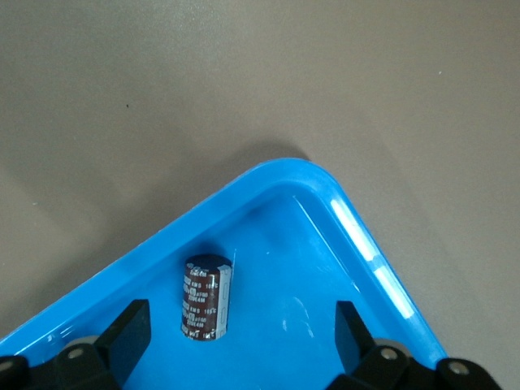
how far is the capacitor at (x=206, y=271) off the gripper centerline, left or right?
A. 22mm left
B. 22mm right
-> A
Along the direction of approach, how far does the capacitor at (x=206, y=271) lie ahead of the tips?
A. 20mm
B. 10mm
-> A
